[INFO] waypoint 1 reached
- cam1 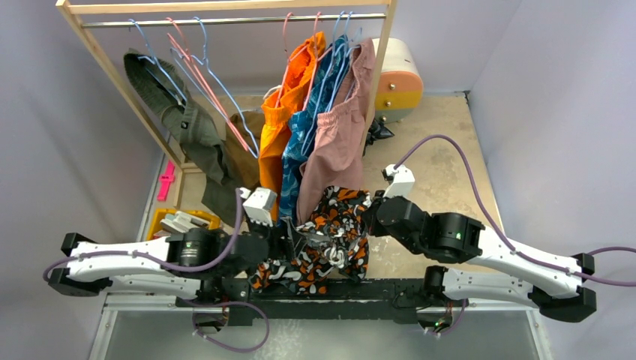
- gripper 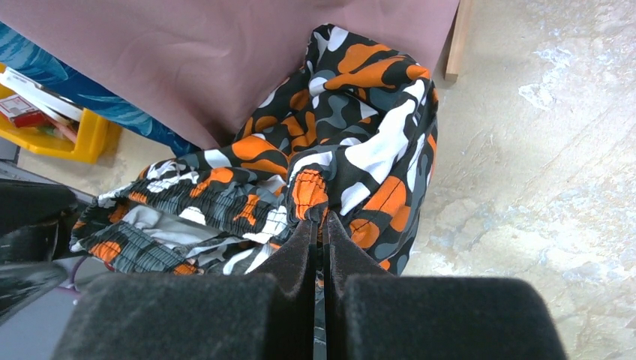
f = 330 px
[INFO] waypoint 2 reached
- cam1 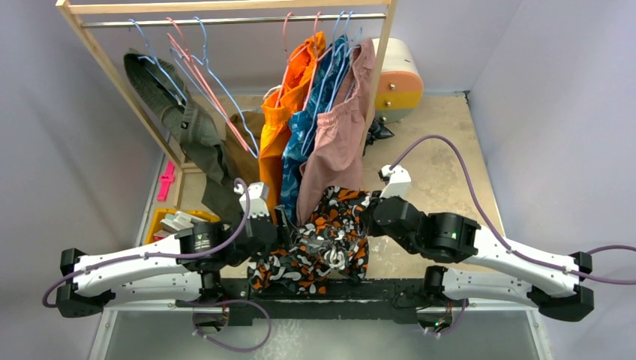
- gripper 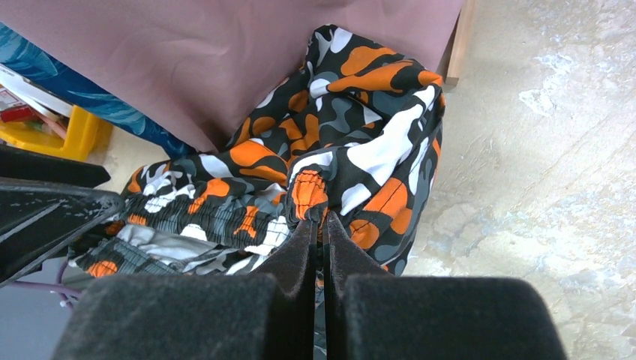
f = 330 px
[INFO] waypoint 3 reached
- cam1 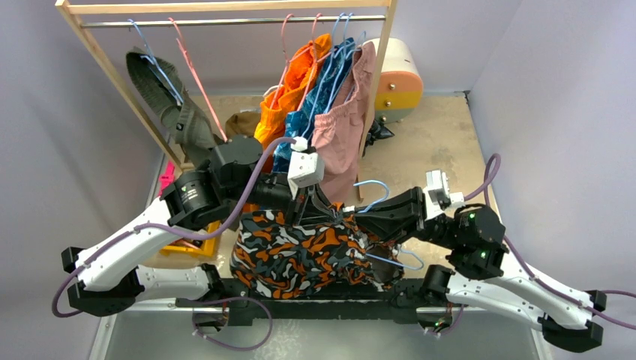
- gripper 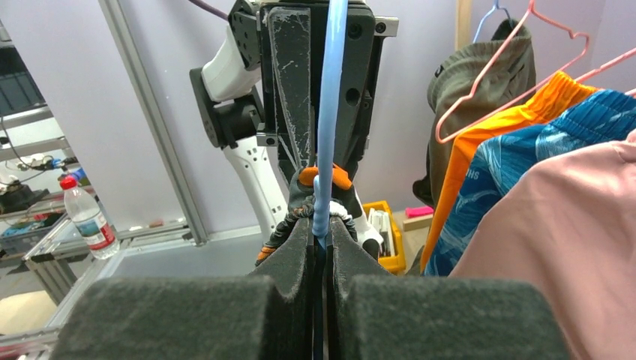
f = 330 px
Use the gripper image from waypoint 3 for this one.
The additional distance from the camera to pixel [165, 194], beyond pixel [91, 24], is 24.3 centimetres.
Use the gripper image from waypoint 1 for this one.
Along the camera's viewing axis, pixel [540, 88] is 30.9 centimetres out.
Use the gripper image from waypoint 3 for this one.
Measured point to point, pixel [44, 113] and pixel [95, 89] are 25.5 centimetres apart.
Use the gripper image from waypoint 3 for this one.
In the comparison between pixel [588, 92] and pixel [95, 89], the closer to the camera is pixel [588, 92].
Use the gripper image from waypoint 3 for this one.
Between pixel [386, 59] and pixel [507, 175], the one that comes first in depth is pixel [507, 175].
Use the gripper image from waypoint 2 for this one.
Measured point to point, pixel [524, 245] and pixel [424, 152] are 18.8 centimetres apart.
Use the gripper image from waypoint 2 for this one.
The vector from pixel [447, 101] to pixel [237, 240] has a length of 25.1 centimetres.
